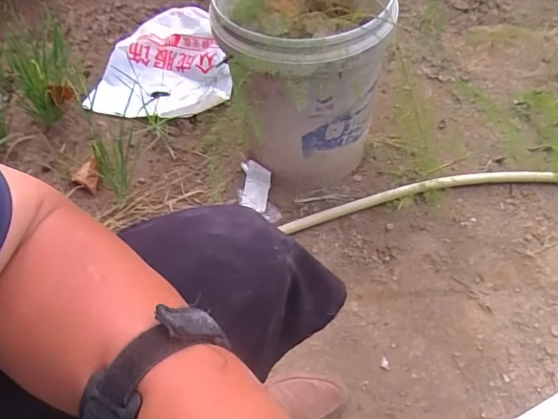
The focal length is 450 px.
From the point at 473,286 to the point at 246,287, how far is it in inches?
23.79

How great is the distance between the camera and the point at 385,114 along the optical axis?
1.047 metres

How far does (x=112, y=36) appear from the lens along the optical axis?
4.393 feet

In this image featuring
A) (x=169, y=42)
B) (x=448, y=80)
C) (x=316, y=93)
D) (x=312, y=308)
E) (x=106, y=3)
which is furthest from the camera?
(x=106, y=3)

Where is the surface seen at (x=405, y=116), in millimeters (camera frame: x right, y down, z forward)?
(286, -210, 1008)

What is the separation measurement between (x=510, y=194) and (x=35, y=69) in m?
1.094

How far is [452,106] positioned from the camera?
3.382 ft

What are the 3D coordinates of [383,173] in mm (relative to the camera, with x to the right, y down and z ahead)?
(225, -76, 959)

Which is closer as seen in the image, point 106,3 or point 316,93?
point 316,93

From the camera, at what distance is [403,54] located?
3.787 feet

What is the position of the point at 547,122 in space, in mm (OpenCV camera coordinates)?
(590, -190, 966)

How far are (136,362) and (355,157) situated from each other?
760 mm

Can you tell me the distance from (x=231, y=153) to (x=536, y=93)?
0.710 meters

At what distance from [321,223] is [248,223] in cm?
55.2

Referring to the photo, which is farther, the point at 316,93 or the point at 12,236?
the point at 316,93

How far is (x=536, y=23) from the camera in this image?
3.804 ft

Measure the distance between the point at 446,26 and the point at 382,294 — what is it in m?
0.785

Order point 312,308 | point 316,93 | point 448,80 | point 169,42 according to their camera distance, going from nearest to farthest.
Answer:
1. point 312,308
2. point 316,93
3. point 448,80
4. point 169,42

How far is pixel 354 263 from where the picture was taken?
0.848 m

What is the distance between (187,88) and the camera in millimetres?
1133

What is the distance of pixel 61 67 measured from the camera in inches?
46.24

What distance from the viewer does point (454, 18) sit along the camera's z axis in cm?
120.1

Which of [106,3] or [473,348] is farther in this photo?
[106,3]
